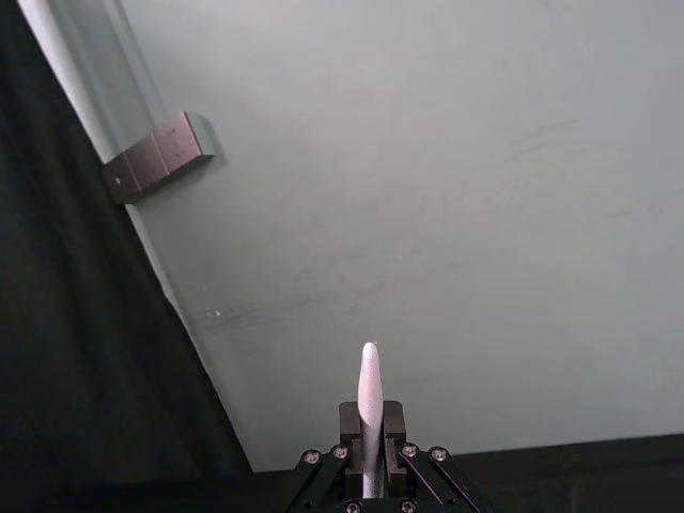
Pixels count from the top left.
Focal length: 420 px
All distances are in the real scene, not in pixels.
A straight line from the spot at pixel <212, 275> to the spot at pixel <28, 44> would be 59.9 centimetres long.
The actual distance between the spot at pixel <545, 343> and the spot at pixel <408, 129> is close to 40.9 centimetres.
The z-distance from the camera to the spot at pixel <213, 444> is 92.8 centimetres.
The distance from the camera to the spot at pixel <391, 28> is 64.7 centimetres.
